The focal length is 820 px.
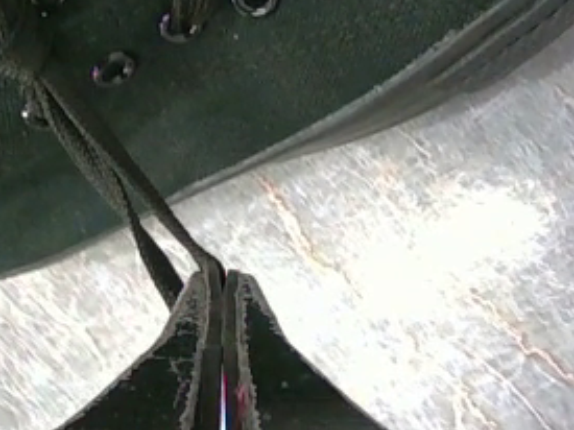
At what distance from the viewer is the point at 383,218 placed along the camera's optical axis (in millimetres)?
202

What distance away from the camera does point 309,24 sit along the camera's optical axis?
15.5 cm

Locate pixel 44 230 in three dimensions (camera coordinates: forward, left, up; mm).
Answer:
(198, 60, -4)

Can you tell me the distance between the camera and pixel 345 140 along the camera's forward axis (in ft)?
0.58

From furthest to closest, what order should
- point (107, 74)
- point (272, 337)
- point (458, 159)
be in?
point (458, 159) → point (107, 74) → point (272, 337)

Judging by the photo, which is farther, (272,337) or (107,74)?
(107,74)

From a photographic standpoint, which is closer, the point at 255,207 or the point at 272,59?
the point at 272,59

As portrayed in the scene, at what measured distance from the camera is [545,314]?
19.1 cm

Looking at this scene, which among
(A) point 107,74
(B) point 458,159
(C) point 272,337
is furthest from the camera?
(B) point 458,159

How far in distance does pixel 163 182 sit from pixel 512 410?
100 mm

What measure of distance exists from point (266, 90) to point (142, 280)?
10.1cm

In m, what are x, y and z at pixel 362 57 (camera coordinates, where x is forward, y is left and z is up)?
(0.155, -0.014, 0.030)

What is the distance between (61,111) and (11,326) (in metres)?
0.15

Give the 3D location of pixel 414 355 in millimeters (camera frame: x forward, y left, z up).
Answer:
(211, -32, -35)

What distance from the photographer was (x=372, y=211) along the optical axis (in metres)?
0.20

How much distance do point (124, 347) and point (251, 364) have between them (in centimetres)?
16.8

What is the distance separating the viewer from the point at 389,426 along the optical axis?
0.22 metres

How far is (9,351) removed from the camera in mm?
289

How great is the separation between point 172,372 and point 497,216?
0.11 m

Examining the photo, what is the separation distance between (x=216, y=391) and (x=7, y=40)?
0.283ft

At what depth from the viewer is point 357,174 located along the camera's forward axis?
0.20 metres

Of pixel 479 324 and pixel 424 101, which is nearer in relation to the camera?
pixel 424 101

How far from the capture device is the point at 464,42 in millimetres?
146
